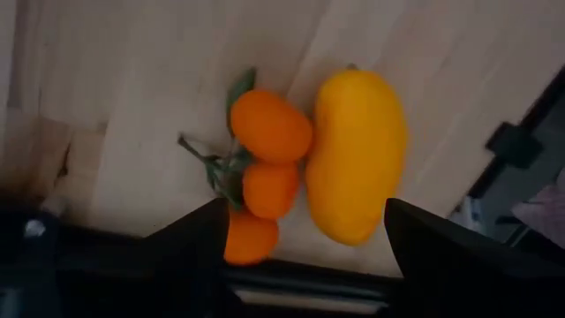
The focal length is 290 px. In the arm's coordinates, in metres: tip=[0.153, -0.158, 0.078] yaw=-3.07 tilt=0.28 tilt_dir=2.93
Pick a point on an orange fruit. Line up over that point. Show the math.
Orange fruit: at (271, 127)
Where the gripper would land: (278, 159)
Error right in the picture ≈ -0.002 m
Error up in the picture ≈ 0.017 m
Picture right, in the arm's axes = (cos(yaw), sin(yaw)) = (cos(-3.07), sin(-3.07)) = (-0.997, -0.072)
Picture up, in the arm's axes = (-sin(yaw), cos(yaw)) = (0.072, -0.997)
Move = error right · picture right + error up · picture up = -0.002 · (-0.997, -0.072) + 0.017 · (0.072, -0.997) = (0.003, -0.017) m
Goal = tip + move = (0.153, -0.158) + (0.003, -0.017) = (0.156, -0.175) m
Distance to move = √(0.003² + (-0.017)²) = 0.017 m
Lined up before moving (within 0.02 m)? 0.017 < 0.02, so yes
